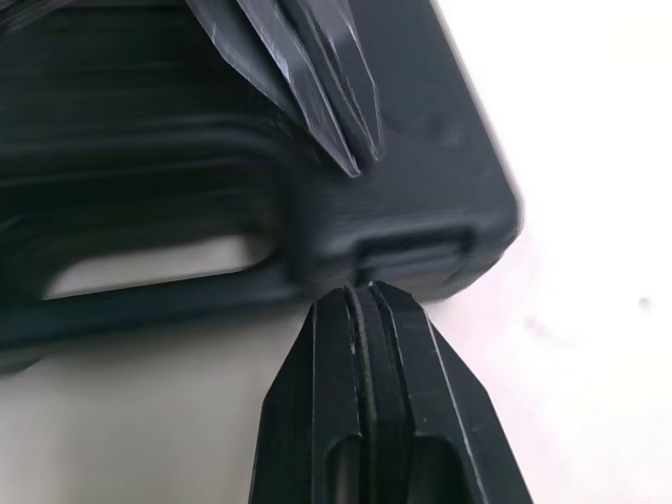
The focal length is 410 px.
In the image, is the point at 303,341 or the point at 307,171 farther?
the point at 307,171

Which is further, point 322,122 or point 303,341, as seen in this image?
point 322,122

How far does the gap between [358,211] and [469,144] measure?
0.126 feet

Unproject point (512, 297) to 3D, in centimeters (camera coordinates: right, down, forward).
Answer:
(5.8, 1.4, 13.5)

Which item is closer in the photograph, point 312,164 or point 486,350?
point 312,164

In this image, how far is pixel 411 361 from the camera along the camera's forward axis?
6.4 cm

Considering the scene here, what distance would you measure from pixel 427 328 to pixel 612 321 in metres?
0.10

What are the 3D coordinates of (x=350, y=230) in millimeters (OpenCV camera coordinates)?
(3, -6, 99)

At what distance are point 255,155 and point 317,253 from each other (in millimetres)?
28

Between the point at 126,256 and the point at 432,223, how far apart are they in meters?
0.09

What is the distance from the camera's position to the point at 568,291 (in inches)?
5.46

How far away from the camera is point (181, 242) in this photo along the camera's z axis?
4.96 inches

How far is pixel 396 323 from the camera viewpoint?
0.07 metres

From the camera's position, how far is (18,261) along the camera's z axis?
0.338 ft

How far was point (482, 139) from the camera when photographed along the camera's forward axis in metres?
0.11

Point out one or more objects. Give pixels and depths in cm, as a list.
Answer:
- latch [411,252]: 10.4 cm

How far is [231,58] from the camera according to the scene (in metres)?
0.09

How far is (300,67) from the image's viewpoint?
0.297 feet
